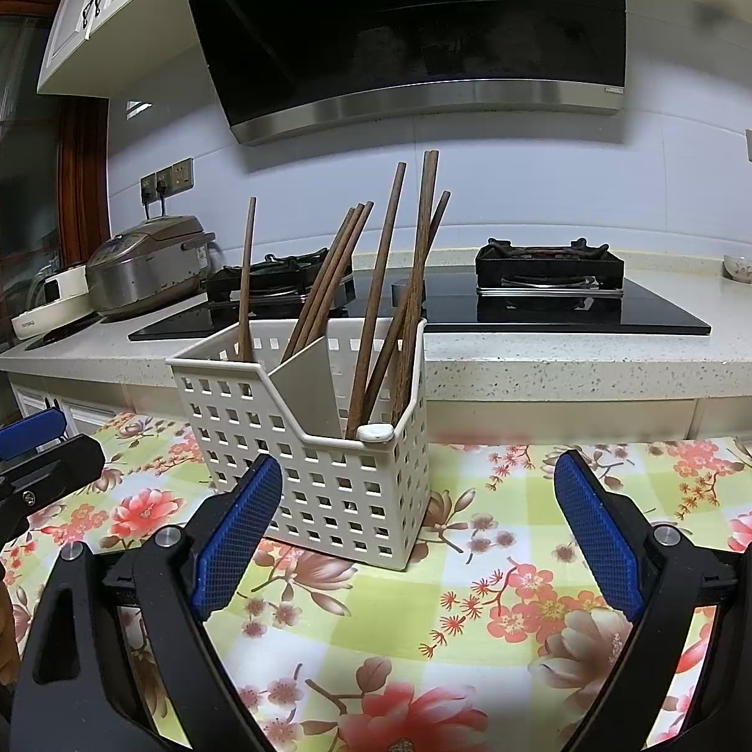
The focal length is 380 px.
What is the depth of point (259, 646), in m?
0.160
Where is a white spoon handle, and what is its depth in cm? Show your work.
Position in the image: (376, 433)
Opposite edges: (356, 433), (394, 433)
Span in the image = 394 - 356 = 38 px
True span: about 1.8 cm
Distance = focal length * true span / span in the image = 380 * 1.8 / 38 = 18.0 cm
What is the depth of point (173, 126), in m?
0.846
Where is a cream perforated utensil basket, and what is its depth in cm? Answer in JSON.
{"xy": [319, 444], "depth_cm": 18.6}
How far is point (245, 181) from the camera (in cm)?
88.2
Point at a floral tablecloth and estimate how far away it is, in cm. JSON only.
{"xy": [479, 617], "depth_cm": 18.4}
